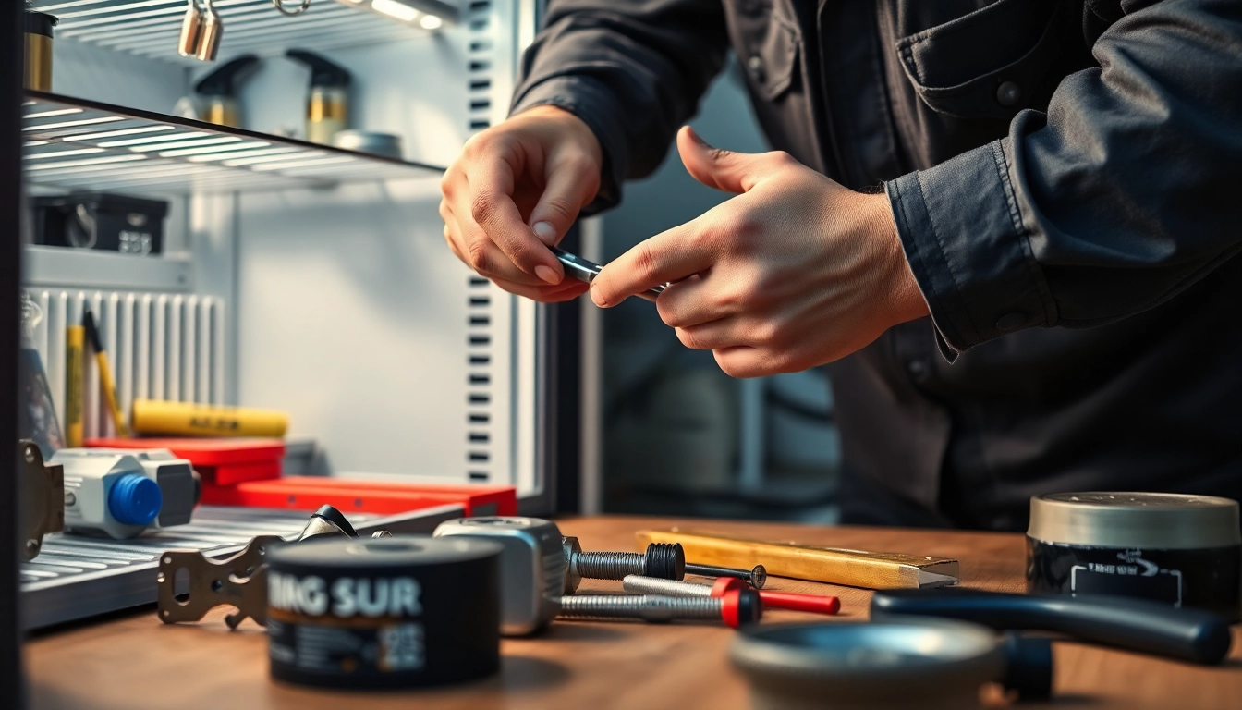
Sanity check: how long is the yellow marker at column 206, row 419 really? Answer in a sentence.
The real-world length of the yellow marker at column 206, row 419 comes to approximately 12cm.
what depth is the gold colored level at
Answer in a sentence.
In camera coordinates, the gold colored level has a depth of 98cm.
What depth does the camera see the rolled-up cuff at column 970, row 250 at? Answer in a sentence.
From the viewpoint of this photo, the rolled-up cuff at column 970, row 250 is 92cm away.
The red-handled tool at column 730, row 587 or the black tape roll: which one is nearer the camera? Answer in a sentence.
Weighing the red-handled tool at column 730, row 587 against the black tape roll for camera distance, the nearer is the black tape roll.
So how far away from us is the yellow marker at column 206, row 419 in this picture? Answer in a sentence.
The camera sees the yellow marker at column 206, row 419 at a depth of 132cm.
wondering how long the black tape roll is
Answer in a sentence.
The longest measurement of the black tape roll is around 10cm.
